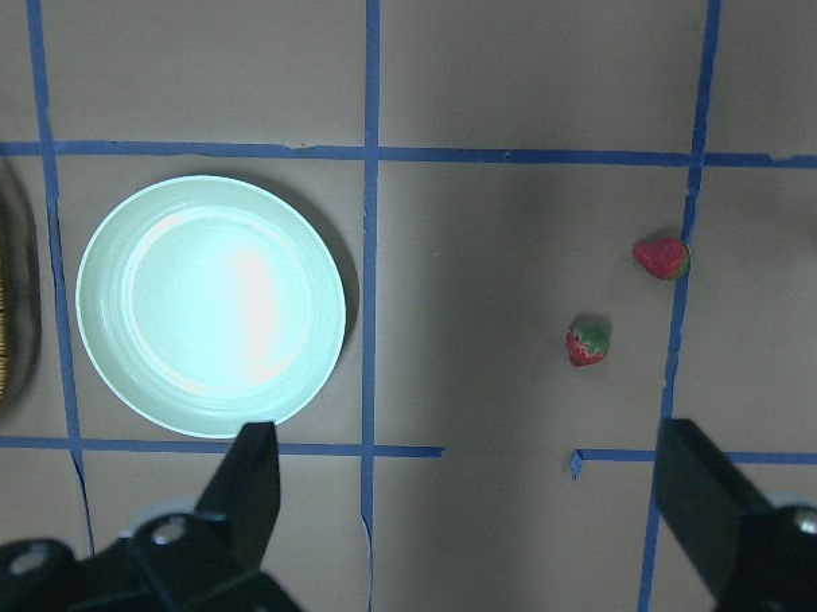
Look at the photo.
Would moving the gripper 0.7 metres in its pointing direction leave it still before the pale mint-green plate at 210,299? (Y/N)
N

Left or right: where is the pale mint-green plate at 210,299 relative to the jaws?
left

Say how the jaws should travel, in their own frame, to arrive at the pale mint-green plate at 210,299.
left 0.179 metres, down 0.038 metres, forward 0.317 metres

